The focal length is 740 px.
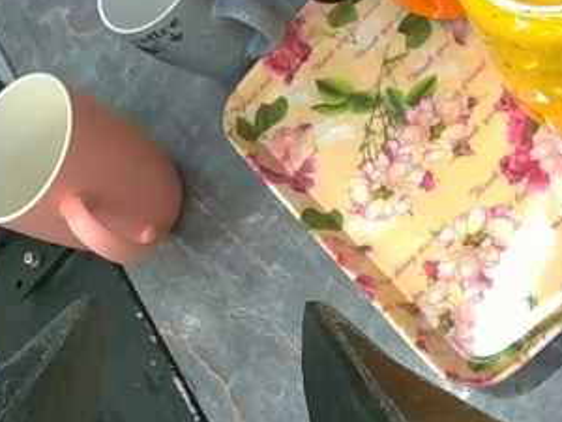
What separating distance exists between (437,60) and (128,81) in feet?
0.718

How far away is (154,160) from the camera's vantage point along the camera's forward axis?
40.0cm

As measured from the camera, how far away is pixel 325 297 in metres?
0.360

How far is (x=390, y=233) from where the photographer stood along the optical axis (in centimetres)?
34.7

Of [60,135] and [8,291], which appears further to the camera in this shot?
[8,291]

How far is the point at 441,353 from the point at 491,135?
3.90 inches

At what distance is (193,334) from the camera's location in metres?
0.394

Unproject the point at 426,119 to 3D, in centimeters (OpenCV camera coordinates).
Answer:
(6.8, -4.3, 35.4)

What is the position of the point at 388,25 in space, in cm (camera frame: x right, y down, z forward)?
(5.4, -9.5, 38.2)

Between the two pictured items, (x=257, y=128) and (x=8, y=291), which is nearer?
(x=257, y=128)

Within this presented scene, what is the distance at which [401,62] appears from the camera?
0.371m

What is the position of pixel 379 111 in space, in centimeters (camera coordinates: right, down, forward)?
(4.8, -4.9, 37.0)

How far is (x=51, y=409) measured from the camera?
0.096 metres

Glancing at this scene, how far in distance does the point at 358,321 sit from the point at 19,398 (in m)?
0.265

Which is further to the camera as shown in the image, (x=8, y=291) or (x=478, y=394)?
(x=8, y=291)

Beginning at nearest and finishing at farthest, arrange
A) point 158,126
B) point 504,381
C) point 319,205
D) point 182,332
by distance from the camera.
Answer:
point 504,381 < point 319,205 < point 182,332 < point 158,126

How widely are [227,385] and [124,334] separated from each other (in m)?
0.080

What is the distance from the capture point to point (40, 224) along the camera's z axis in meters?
0.352

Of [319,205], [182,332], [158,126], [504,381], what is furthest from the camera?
[158,126]

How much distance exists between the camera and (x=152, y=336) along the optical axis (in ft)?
1.339

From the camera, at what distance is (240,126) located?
409 mm

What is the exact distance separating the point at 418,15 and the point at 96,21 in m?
0.258

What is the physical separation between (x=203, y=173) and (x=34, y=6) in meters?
0.261
